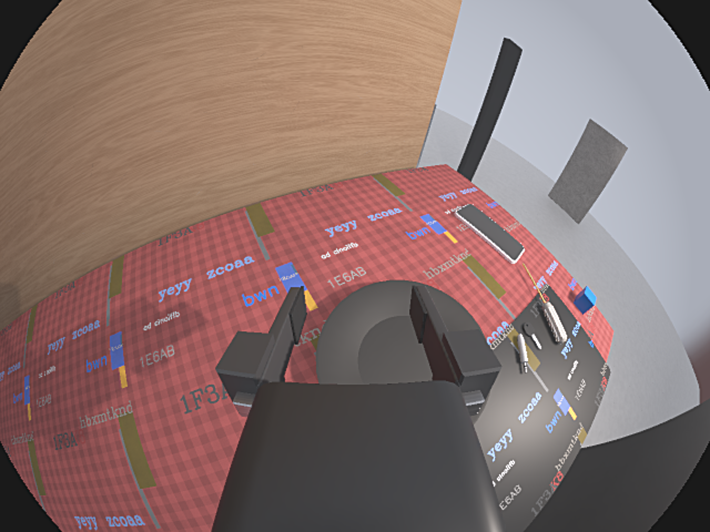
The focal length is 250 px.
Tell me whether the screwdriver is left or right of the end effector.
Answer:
Looks like right.
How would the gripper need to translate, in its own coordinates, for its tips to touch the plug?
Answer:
210 mm right, 123 mm down and 65 mm forward.
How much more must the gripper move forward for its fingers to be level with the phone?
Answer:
Roughly 266 mm ahead of the tips.
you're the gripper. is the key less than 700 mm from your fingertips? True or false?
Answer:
true
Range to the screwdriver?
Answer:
284 mm, roughly.
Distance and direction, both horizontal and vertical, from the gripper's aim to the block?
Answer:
I'd say 414 mm right and 102 mm down.
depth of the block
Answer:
304 mm or so.
